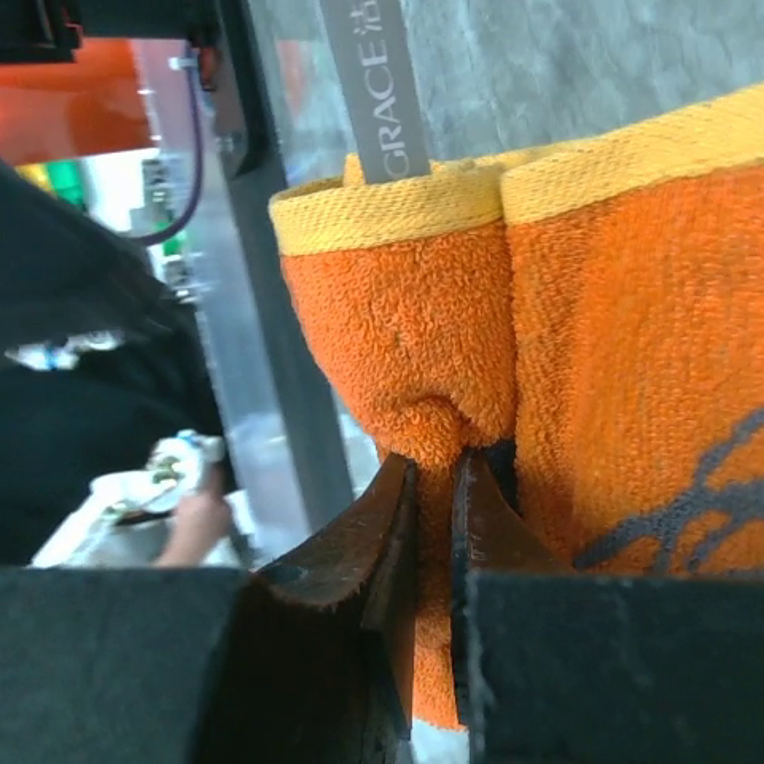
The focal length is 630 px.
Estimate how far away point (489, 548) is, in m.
0.08
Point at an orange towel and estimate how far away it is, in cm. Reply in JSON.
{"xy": [726, 343], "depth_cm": 8.9}
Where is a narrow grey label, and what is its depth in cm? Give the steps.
Location: (365, 31)
Edges: (344, 94), (412, 78)
Size in the image = √((412 − 344)² + (94 − 78)²) = 70 px
Actual size ≈ 1.2 cm
Distance from the camera = focal length × actual size ÷ size in the image = 630 × 1.2 ÷ 70 = 10.8 cm
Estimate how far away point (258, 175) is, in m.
0.34
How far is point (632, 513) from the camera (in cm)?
10.9
